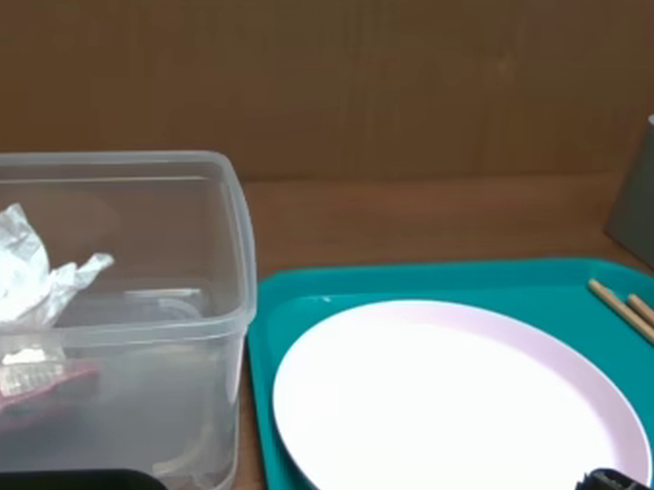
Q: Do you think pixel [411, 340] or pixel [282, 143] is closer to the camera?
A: pixel [411, 340]
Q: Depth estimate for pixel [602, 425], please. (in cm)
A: 33.8 cm
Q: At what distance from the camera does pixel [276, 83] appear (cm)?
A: 58.5 cm
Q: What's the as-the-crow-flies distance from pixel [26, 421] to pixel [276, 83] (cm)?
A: 41.8 cm
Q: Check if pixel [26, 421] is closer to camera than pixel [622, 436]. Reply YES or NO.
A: YES
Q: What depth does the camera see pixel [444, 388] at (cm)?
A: 36.3 cm
